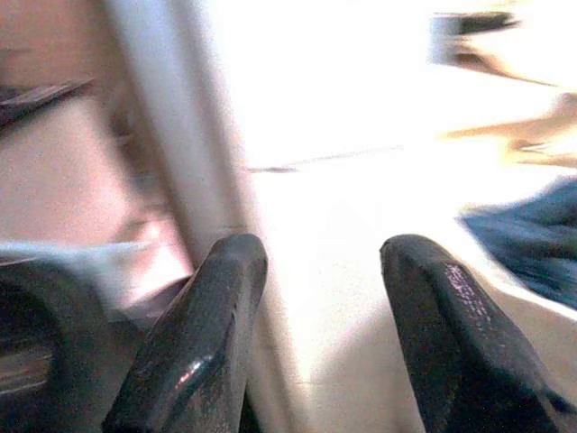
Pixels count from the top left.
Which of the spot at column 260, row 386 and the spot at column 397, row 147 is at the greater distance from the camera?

spot at column 260, row 386

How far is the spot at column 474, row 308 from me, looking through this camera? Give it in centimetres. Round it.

6

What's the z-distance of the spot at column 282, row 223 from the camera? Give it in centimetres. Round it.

27

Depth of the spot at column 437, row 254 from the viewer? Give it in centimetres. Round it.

8

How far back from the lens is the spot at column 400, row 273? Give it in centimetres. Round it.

9

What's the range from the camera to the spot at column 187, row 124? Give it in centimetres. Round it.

22

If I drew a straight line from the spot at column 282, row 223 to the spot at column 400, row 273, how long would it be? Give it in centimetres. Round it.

19

